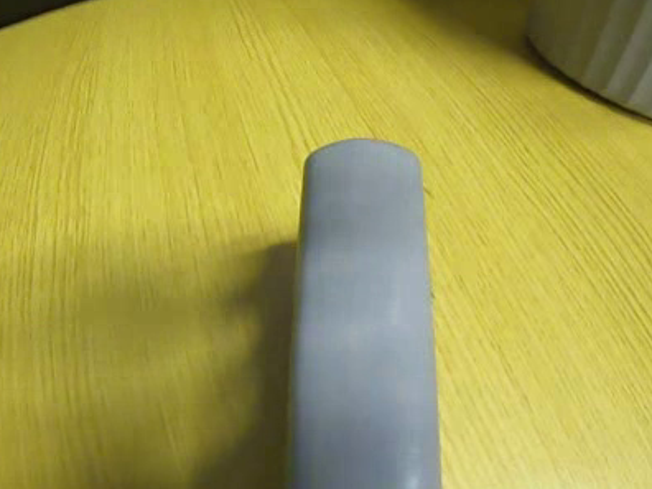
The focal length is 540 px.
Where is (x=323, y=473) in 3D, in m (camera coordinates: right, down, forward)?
(-0.001, 0.055, 0.102)

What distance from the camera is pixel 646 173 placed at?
27.0 centimetres

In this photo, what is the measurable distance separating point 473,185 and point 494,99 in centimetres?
9.5

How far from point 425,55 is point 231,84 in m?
0.133

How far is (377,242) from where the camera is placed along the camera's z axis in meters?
0.135

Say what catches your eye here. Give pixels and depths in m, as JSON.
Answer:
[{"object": "yellow wooden desktop", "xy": [9, 404], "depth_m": 0.174}, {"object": "small broom", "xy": [364, 404], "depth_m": 0.109}]

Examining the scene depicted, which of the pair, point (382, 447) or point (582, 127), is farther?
point (582, 127)

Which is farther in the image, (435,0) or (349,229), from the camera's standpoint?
(435,0)

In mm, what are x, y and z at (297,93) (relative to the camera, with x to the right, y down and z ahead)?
(-18, -104, 304)

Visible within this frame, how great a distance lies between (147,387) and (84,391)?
0.026 meters

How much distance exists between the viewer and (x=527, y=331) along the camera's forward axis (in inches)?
7.79

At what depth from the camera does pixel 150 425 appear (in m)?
0.171

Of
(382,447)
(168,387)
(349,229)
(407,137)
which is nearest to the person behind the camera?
(382,447)

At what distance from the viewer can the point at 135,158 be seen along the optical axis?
264 millimetres

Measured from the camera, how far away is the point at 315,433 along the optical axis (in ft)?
0.352

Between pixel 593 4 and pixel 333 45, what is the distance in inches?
6.97

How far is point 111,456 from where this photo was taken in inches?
6.39

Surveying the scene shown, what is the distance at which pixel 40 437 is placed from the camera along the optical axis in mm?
166
